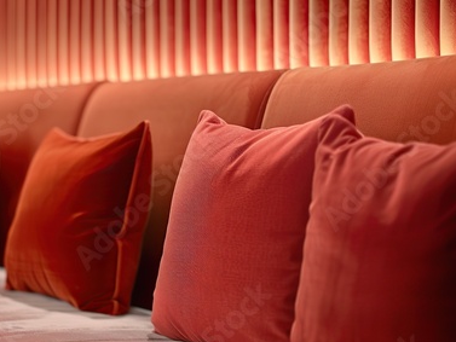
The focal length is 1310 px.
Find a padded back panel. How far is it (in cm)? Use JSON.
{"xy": [172, 137], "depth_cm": 289.6}
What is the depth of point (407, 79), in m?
2.44
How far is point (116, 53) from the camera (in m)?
3.57
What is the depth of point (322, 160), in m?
2.20
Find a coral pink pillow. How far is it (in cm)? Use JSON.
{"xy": [240, 237], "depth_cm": 229.7}
